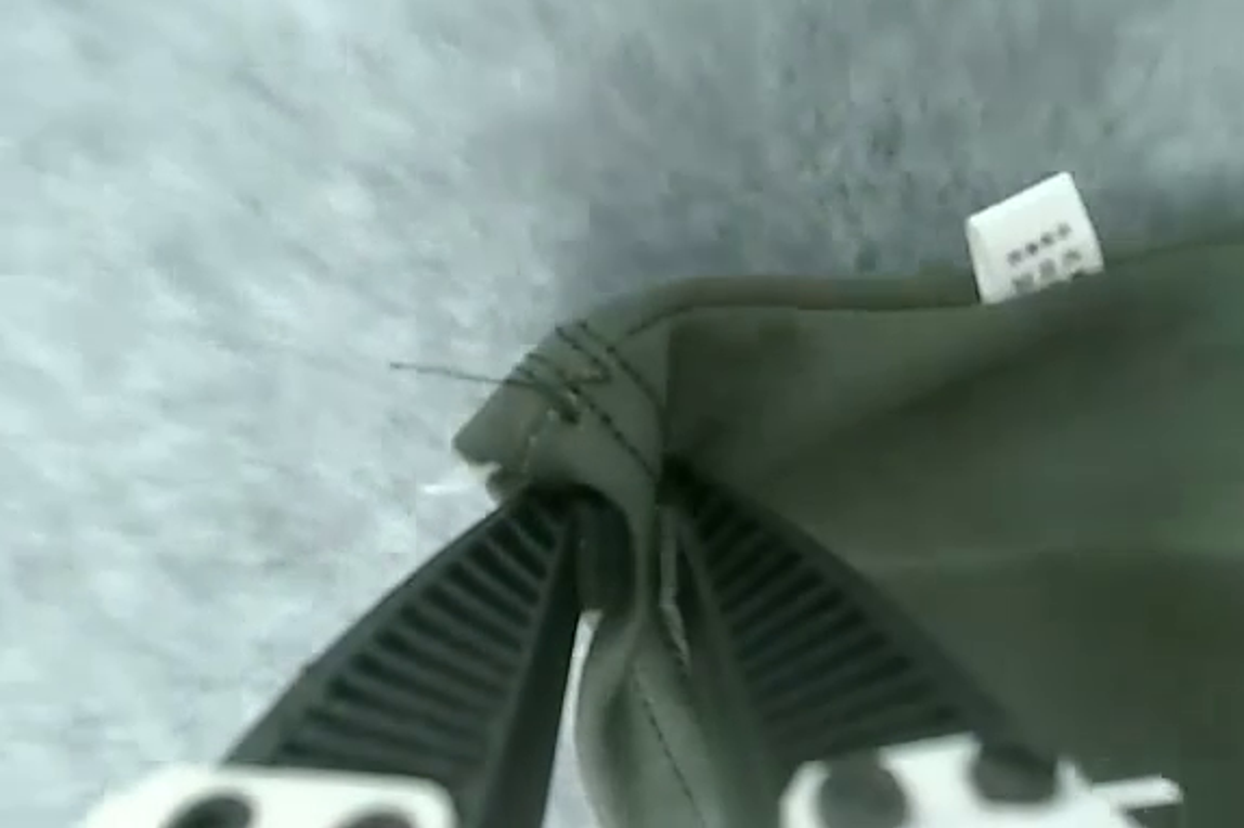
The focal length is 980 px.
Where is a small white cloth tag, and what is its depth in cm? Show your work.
Location: (1034, 239)
Endpoints: (971, 255), (1089, 219)
Apparent size = √((1089 - 971)² + (255 - 219)²) = 123 px
Physical size ≈ 1.7 cm
Depth = focal length · physical size / apparent size = 980 · 1.7 / 123 = 13.5 cm
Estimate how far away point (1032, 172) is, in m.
0.138
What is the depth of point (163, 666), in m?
0.162
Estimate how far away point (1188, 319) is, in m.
0.129
